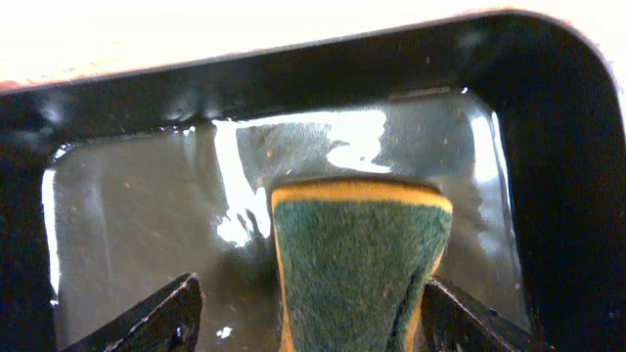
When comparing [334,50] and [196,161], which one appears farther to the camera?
[196,161]

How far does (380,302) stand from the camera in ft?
0.320

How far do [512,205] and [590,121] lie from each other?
1.54 inches

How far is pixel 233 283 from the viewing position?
116 mm

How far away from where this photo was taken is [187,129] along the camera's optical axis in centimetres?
12.0

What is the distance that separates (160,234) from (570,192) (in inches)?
5.26

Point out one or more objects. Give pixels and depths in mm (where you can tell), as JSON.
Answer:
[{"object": "black tray", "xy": [568, 147], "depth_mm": 86}, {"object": "green sponge", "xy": [357, 264]}]

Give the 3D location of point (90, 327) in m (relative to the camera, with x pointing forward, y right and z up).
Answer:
(0.118, -0.083, -0.057)

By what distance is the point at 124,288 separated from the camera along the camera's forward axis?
0.389 feet

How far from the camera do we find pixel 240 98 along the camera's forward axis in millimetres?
108

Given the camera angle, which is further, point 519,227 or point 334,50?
point 519,227

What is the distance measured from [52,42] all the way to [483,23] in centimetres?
15.9

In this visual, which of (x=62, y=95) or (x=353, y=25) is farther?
(x=353, y=25)

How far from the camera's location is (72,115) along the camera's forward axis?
4.15 inches

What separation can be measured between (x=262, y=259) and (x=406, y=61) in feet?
0.273

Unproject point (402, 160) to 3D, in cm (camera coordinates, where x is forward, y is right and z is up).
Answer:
(11.4, 3.3, 0.5)

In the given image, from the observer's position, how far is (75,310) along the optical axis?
119 millimetres

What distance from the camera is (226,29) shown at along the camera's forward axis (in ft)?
0.410
